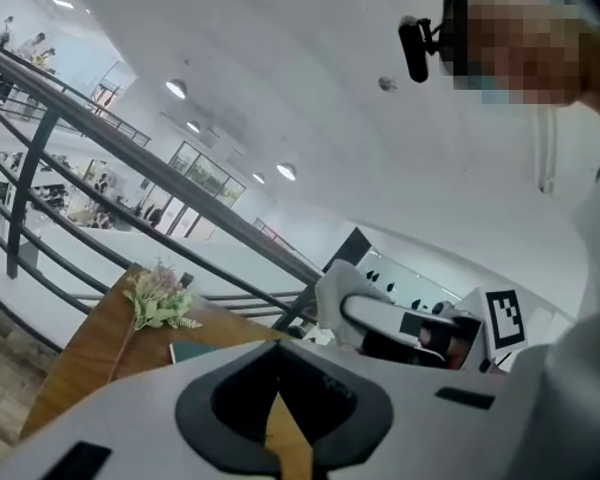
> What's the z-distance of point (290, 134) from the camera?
4.05 m
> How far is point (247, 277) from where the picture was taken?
2.27 m
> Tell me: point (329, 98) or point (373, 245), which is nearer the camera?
point (329, 98)
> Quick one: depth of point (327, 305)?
0.18 m
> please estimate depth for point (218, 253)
2.01 m
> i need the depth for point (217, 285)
2.16 m
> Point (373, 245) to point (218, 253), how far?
4.17 m
